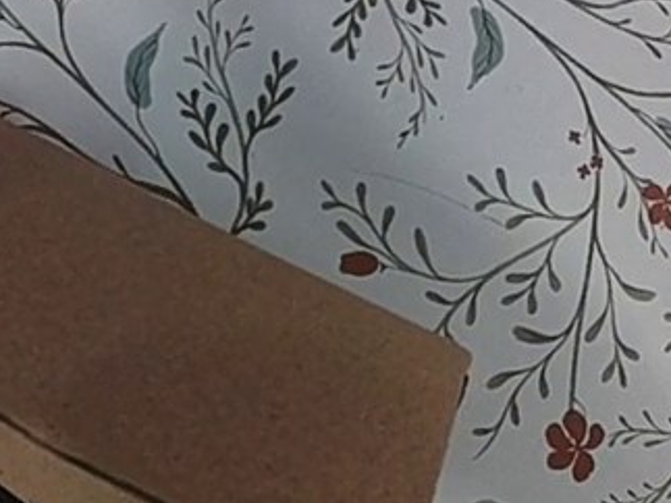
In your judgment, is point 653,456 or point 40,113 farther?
point 40,113

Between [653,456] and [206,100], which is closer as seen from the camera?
[653,456]

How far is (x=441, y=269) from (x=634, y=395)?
6.6cm

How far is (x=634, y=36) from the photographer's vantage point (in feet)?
0.655

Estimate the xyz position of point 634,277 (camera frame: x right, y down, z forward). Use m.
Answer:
(0.085, 0.007, 0.188)

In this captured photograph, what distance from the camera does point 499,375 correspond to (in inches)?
7.36

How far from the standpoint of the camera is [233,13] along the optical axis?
21.0 cm

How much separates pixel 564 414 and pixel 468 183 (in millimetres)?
69

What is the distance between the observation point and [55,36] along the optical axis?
214 mm

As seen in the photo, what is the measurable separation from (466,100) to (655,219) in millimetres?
65

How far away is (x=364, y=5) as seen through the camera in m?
0.207

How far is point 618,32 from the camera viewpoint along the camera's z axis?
200 millimetres

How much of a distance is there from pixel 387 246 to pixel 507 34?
0.245 feet

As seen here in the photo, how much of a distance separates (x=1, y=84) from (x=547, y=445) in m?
0.203

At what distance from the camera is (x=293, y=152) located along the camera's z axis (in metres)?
0.201

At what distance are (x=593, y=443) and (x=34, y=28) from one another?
0.711ft

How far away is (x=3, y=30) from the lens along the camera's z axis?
0.709 feet

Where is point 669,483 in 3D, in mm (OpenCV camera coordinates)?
(95, 65, 178)

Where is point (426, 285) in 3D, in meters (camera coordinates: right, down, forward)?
(0.025, 0.009, 0.192)

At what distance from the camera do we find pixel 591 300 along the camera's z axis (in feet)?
0.618
